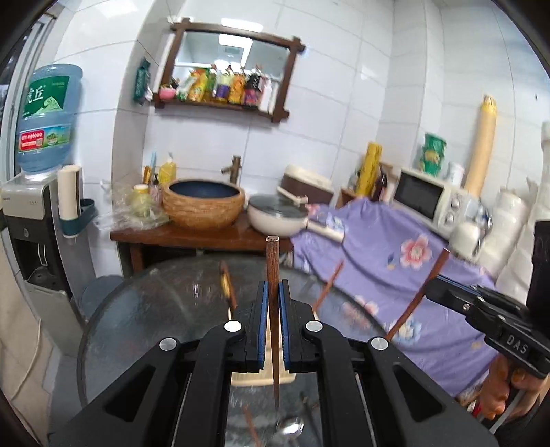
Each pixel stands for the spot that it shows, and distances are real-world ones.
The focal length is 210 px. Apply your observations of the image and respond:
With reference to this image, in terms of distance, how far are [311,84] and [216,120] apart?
2.012 feet

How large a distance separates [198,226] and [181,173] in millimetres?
458

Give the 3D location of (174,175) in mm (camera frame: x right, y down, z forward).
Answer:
(-551, -308, 1042)

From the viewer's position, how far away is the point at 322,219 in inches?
38.13

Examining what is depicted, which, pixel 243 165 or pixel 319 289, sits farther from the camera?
pixel 243 165

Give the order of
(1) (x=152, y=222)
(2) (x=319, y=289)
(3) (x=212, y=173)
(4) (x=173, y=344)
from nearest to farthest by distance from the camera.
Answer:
(4) (x=173, y=344) < (2) (x=319, y=289) < (1) (x=152, y=222) < (3) (x=212, y=173)

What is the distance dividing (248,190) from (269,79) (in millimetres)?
666

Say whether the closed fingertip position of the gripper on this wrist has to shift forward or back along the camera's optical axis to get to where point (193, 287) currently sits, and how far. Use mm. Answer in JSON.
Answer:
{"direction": "forward", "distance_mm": 412}

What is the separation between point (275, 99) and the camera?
1.016 metres

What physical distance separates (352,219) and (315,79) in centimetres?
88.7

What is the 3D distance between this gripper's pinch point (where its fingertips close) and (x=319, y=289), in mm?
572

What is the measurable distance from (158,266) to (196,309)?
0.217 meters

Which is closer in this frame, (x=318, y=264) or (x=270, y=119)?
(x=318, y=264)

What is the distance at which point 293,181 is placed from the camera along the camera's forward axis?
1.075 metres

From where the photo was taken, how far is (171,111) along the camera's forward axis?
0.912 metres

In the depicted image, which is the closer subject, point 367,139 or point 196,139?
point 196,139

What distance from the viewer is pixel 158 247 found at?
848 mm

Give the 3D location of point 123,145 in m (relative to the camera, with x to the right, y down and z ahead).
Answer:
(-0.650, -0.369, 0.681)

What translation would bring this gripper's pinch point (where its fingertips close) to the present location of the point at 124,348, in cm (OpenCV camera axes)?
(-31.3, 20.8, 17.4)

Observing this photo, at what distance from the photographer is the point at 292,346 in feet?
0.224

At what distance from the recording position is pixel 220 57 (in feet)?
2.761

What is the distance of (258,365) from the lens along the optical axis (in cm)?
6.5

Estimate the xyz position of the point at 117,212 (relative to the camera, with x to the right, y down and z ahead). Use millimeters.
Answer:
(-634, -77, 677)

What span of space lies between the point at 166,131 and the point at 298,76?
0.824 metres

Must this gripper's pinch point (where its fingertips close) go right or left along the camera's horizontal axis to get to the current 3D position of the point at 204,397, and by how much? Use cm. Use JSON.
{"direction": "left", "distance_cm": 2.0}

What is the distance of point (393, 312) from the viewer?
71.6cm

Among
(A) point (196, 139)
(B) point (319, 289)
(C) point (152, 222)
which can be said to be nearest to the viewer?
(B) point (319, 289)
